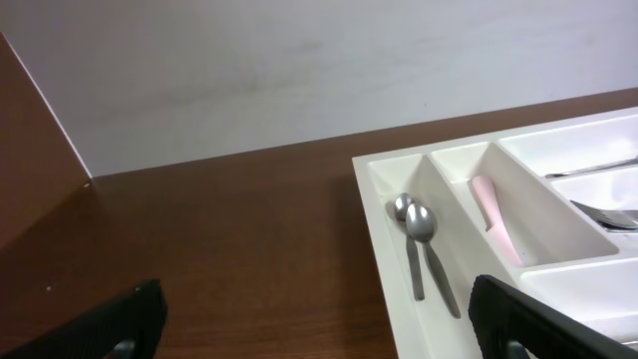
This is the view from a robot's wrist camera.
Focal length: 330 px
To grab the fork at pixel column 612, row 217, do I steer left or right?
right
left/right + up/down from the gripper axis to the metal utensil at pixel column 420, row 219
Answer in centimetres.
right by 10.5 cm; down by 11.6 cm
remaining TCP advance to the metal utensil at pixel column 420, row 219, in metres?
0.219 m
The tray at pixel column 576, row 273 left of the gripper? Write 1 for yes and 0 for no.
0
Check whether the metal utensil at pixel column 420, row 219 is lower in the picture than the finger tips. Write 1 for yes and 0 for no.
0
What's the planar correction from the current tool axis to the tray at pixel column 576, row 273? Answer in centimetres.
right by 18.1 cm; down by 8.6 cm
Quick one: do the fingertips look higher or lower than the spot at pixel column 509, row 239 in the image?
lower
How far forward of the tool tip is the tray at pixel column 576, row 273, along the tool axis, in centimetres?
10.4 cm
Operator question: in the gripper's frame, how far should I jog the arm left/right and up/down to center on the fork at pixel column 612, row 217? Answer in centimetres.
right by 28.3 cm; down by 9.7 cm
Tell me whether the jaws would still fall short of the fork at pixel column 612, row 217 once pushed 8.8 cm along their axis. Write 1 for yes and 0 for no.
1
